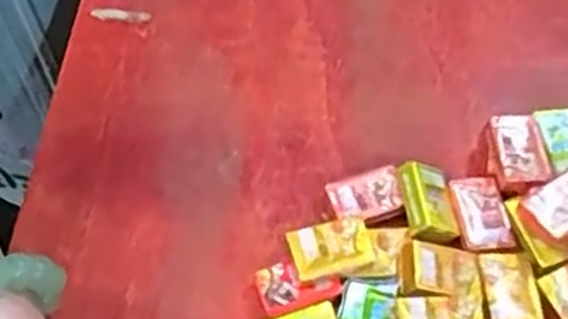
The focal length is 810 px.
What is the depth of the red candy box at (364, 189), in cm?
28.1
